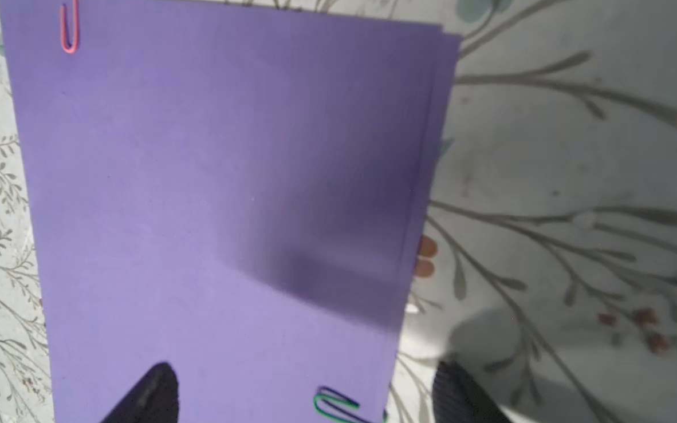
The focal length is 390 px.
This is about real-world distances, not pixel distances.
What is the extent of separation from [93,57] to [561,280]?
0.14m

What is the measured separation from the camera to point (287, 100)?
0.10 m

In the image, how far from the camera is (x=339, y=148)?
9.6 centimetres

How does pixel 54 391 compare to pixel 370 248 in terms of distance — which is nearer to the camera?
pixel 370 248

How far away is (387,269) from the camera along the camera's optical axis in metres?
0.10

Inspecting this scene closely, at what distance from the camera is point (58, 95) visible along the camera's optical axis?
0.413 ft

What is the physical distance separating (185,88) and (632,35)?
104 mm

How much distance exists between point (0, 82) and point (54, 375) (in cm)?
12.8

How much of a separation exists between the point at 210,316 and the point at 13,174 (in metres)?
0.10

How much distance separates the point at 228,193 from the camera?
113 mm

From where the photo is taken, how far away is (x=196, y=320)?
0.14m

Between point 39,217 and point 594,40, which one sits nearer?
point 594,40

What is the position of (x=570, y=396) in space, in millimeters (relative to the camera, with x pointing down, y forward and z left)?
(38, 97, -52)

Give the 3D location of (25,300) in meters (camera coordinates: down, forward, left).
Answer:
(0.038, 0.173, 0.146)

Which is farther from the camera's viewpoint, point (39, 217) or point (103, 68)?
point (39, 217)

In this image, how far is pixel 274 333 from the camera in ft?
0.41

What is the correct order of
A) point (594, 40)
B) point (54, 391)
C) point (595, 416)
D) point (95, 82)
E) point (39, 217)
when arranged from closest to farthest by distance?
point (594, 40)
point (595, 416)
point (95, 82)
point (39, 217)
point (54, 391)

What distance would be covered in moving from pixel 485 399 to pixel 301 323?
0.05m

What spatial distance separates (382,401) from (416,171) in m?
0.06

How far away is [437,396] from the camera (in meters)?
0.10

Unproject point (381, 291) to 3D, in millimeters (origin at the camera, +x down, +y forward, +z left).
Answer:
(19, 105, -11)

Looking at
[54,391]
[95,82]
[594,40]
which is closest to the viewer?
[594,40]

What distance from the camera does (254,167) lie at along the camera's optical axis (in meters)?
0.11
